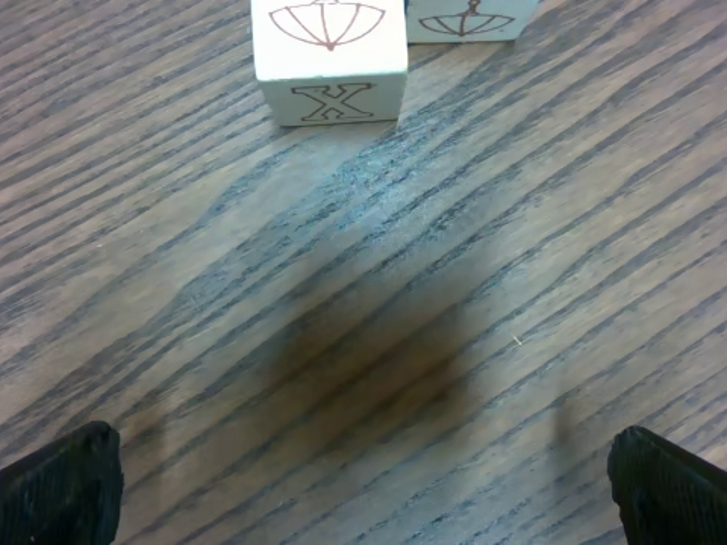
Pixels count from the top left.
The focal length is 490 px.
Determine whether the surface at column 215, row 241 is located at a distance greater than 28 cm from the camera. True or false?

False

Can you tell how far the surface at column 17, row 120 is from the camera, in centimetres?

About 12.3 cm from the camera.

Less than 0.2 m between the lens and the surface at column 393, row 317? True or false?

True

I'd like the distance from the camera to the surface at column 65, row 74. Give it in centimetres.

Close to 12.4 cm.

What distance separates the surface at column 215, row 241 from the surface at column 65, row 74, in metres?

0.056 m

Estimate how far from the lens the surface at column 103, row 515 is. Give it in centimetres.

8.8 cm or so.

